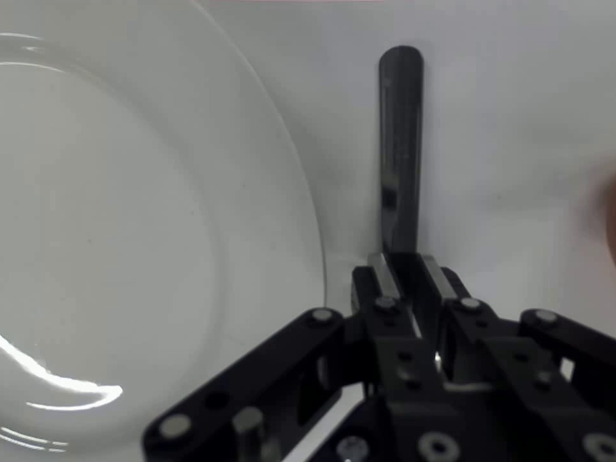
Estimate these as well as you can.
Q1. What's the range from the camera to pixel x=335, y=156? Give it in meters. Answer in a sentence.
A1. The range from the camera to pixel x=335, y=156 is 0.170 m.

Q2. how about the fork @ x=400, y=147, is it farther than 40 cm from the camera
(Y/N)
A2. N

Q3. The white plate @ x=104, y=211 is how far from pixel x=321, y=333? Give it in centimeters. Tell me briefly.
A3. Straight-line distance, pixel x=321, y=333 to the white plate @ x=104, y=211: 12.1 cm.

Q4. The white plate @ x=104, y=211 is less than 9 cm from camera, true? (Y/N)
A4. N

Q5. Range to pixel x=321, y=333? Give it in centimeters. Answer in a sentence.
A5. The camera sees pixel x=321, y=333 at a depth of 11.2 cm.

